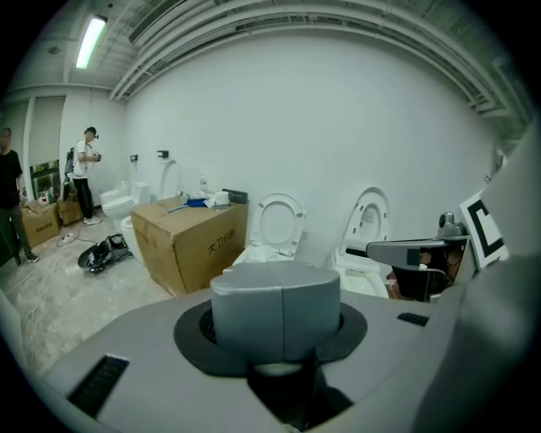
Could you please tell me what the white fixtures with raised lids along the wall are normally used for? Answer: Used as toilets.
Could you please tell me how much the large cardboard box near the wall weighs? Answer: Sorry, the photo can't tell that.
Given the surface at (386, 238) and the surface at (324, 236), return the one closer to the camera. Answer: the surface at (386, 238)
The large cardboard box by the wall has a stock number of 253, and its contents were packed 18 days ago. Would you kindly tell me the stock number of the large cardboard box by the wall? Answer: The stock number of the large cardboard box is 253.
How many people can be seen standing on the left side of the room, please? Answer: Two people.
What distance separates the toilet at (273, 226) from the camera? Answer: approx. 35.5 in
